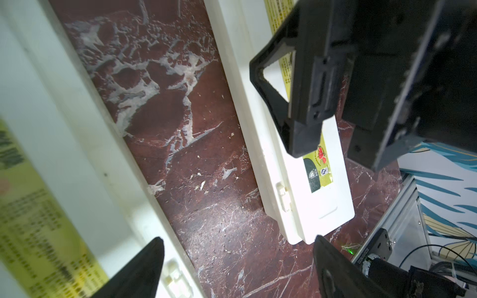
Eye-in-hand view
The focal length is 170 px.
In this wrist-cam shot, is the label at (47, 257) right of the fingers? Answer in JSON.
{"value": false}
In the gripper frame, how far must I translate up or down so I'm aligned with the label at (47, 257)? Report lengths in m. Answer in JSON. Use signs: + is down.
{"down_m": 0.003}
